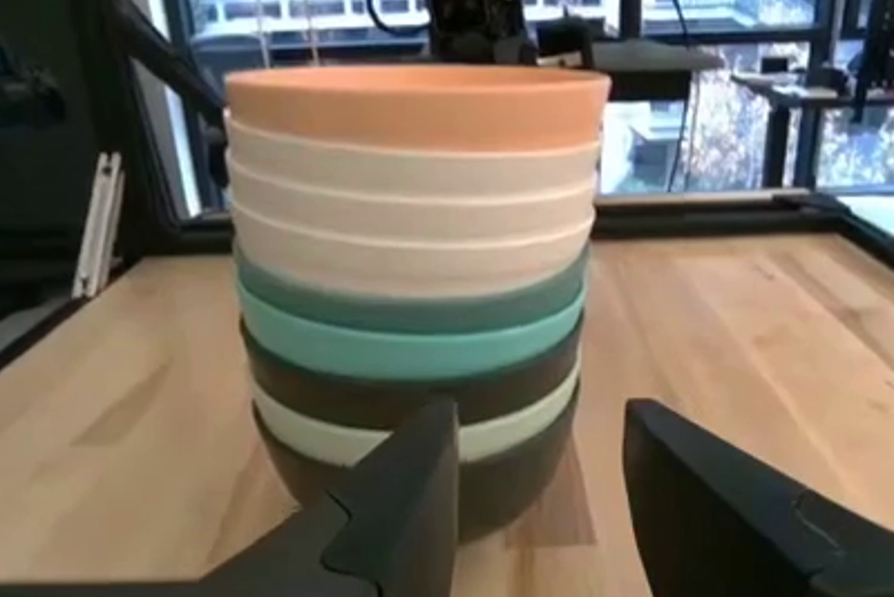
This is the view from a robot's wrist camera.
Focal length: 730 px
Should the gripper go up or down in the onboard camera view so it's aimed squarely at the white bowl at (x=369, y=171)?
up
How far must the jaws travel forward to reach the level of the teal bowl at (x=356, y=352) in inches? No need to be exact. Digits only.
5
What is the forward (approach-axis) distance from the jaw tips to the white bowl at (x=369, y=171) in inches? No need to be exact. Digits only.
5
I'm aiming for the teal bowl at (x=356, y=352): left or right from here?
left
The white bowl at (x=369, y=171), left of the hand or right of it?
left
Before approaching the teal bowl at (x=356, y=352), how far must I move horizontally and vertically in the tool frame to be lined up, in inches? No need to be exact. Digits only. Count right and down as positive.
(-2, 2)
